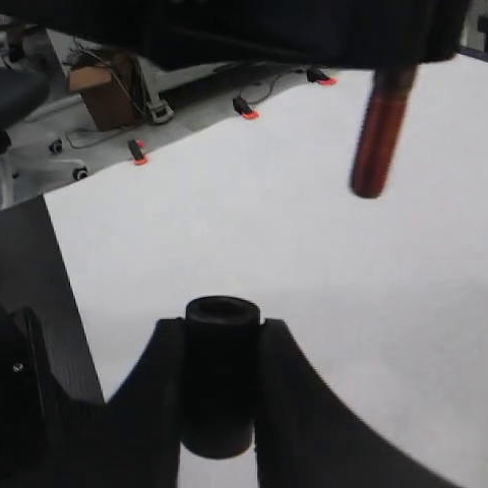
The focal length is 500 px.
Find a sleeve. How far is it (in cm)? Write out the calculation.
Position in the image: (221, 382)
Opposite edges: (217, 459), (224, 296)
Span in the image = √((224 − 217)² + (459 − 296)²) = 163 px
Real span ≈ 3.4 cm
Distance = focal length × real span / span in the image = 500 × 3.4 / 163 = 10.4 cm
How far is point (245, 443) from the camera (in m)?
0.11
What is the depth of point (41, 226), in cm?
57.6
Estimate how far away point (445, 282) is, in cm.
39.1
